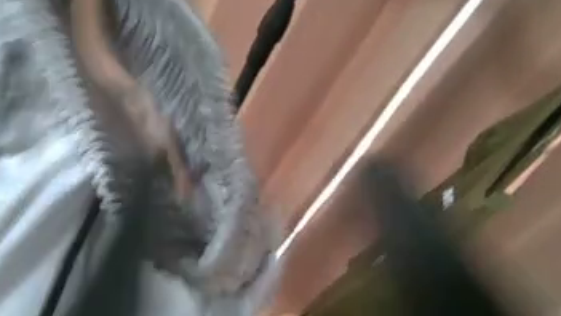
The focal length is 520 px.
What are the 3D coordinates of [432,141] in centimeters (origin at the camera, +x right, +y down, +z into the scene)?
(22.6, -2.4, 80.7)

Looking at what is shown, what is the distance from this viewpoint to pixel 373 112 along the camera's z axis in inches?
32.74

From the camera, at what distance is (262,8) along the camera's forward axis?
0.899 metres

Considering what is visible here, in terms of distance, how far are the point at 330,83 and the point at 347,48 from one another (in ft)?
0.221

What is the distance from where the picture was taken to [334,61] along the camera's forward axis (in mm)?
827

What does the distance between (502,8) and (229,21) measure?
1.503 feet

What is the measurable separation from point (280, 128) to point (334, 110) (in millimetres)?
123

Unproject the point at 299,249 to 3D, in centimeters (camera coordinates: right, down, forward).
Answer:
(3.7, 18.8, 106.0)

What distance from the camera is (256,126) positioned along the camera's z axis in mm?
993

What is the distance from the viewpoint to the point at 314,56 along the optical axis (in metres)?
0.845

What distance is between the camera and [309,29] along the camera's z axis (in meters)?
0.829

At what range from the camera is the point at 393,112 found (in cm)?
81.5

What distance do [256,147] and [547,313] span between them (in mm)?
560

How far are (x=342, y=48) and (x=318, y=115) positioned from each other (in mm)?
128

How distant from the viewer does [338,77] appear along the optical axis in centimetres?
83.5

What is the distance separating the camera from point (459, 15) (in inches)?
27.61

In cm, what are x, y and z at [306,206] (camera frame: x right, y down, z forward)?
(4.8, 9.6, 101.9)

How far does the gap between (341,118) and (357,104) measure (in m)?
0.041
